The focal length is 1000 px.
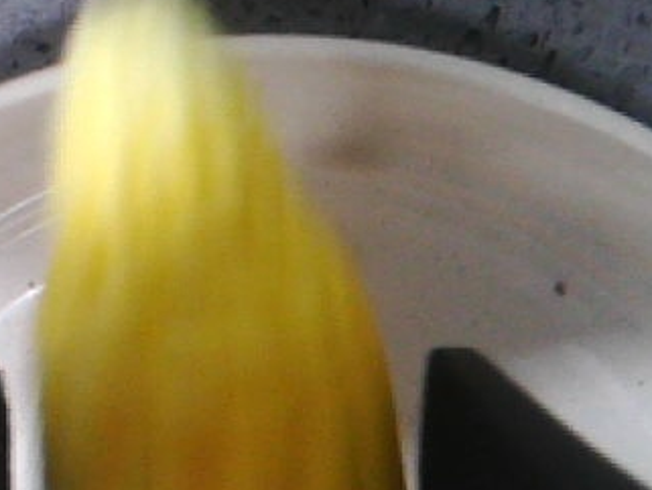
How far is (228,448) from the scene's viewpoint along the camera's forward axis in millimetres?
109

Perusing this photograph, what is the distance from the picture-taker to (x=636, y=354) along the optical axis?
0.492ft

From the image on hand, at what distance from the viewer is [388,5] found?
5.81 inches

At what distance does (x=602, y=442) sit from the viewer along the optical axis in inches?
6.19

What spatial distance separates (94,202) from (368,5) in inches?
2.23

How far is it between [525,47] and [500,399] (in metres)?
0.064

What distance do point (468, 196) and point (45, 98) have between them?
59mm

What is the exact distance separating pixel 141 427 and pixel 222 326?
1.4 centimetres

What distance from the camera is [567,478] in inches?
3.61

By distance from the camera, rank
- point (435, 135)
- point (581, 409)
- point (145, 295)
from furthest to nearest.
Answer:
1. point (581, 409)
2. point (435, 135)
3. point (145, 295)

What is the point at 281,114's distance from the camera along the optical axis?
5.15 inches

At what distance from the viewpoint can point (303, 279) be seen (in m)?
0.111

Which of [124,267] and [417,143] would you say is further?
[417,143]

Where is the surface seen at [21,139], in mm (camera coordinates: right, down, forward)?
(-40, -14, 128)

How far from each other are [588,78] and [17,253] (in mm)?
87

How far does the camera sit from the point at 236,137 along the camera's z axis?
0.362 ft

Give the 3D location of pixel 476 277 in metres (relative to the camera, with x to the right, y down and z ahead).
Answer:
(0.021, 0.005, 0.149)

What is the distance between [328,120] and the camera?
0.132 metres

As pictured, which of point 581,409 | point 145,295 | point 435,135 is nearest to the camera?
point 145,295

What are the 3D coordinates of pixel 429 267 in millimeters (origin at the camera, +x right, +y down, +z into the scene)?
(15, 3, 149)

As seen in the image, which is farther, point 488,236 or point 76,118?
point 488,236

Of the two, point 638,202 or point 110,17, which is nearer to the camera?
point 110,17
